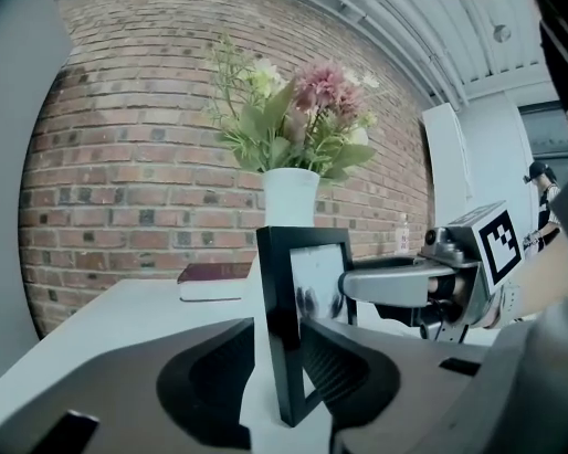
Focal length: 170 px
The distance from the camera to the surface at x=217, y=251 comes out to 45.5 cm.
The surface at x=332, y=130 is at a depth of 12.3 cm.
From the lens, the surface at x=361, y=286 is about 13.9 cm away.
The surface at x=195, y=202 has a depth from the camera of 42.7 cm.
